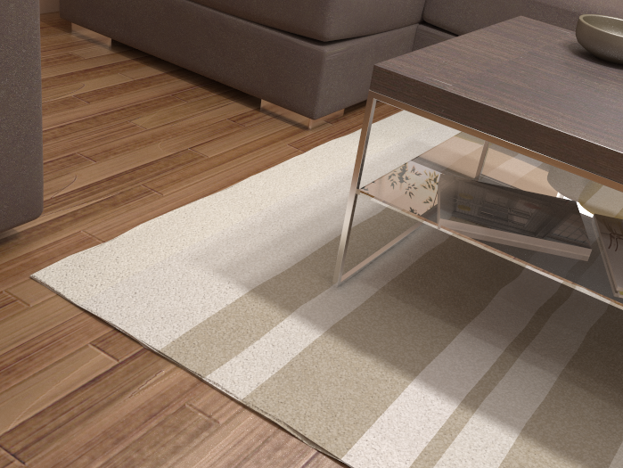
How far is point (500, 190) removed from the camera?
73.1 inches

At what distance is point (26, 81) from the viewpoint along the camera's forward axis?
1.68 metres

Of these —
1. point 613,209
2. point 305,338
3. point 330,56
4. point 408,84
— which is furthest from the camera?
point 330,56

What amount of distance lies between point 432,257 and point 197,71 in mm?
1290

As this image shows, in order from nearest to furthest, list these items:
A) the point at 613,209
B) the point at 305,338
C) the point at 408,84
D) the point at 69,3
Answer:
the point at 408,84
the point at 305,338
the point at 613,209
the point at 69,3

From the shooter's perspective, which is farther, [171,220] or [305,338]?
[171,220]

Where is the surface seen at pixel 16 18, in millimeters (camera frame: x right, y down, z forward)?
(-582, -426, 1602)

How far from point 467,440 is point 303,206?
0.93 meters

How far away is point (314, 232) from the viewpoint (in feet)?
6.96

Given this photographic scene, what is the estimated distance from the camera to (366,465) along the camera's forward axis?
4.62 ft

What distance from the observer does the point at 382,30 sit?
9.39 feet

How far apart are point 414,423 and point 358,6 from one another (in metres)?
1.57

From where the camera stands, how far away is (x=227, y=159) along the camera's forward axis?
246 cm

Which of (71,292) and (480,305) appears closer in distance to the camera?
(71,292)

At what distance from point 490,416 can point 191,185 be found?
1110 mm

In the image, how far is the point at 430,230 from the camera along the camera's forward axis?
2.22 meters

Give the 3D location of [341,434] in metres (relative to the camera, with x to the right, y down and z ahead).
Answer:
(0.06, 0.37, 1.47)

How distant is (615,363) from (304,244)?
81 centimetres

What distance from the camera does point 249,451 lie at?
4.63 feet

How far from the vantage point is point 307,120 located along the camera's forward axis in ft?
9.04

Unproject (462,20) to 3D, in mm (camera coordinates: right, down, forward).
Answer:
(565, -798, 2946)

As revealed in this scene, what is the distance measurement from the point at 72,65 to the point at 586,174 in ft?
6.90

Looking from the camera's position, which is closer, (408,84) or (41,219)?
(408,84)
